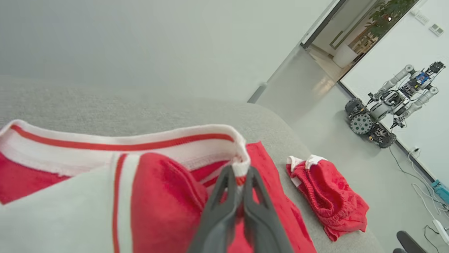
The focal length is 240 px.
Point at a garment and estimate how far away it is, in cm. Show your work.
Location: (340, 207)
Opposite edges: (307, 159), (354, 230)
Size in pixels = sqrt((354 - 307)^2 + (230 - 159)^2) = 85 px
Physical size: about 14.0 cm
Depth = focal length * physical size / size in pixels = 240 * 14.0 / 85 = 39.5 cm
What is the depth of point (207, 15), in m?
0.663
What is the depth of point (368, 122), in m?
2.896
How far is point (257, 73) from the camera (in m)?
1.043
